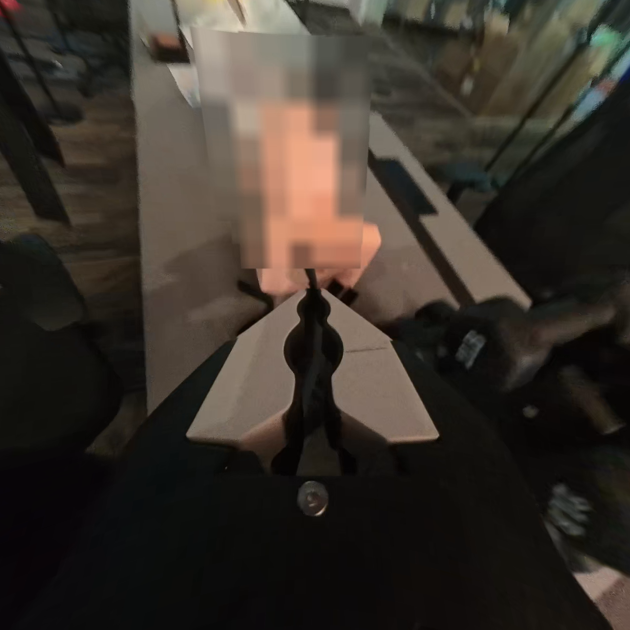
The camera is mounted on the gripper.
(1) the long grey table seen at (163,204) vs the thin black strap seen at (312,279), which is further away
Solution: Farther: the long grey table
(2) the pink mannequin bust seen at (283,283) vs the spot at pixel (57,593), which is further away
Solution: Farther: the pink mannequin bust seen at (283,283)
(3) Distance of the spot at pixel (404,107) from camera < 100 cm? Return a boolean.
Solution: false
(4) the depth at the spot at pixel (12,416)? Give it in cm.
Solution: About 47.2 cm.
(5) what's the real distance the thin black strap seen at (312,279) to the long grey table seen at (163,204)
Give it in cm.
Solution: Around 51.4 cm, point to point.
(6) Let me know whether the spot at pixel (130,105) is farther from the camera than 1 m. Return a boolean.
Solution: true
